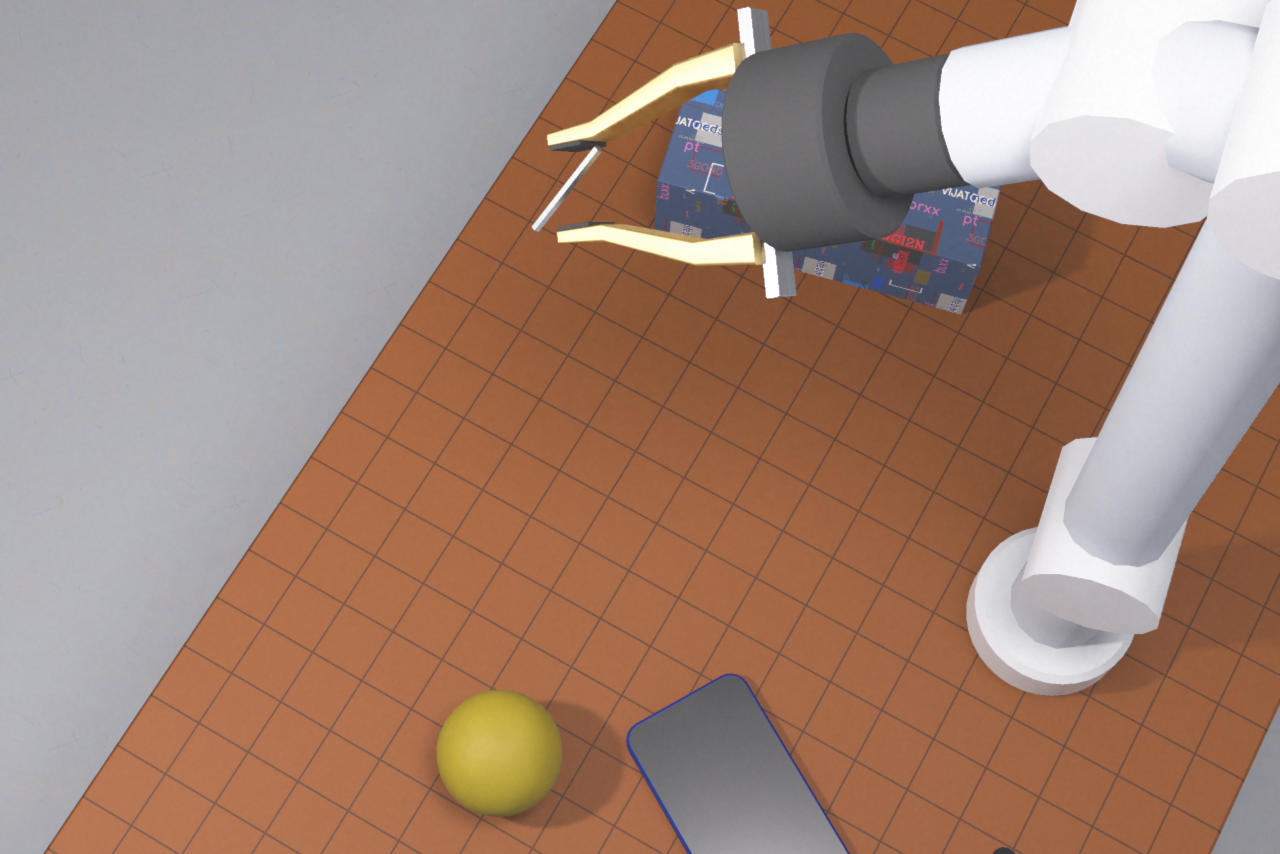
the spot at pixel 357,663 camera distance ... 111.6 cm
proximity winner the spot at pixel 938,280 vs the spot at pixel 1101,620 ... the spot at pixel 1101,620
farthest of the ball at 499,753 and the spot at pixel 1146,517 ... the ball at 499,753
the spot at pixel 342,108 distance from lens ... 193.3 cm
sensor-to-spot at pixel 663,61 distance ... 125.7 cm
the spot at pixel 362,692 distance to camera ... 111.0 cm
Euclidean distance the spot at pixel 938,280 to the ball at 499,753 ... 37.7 cm
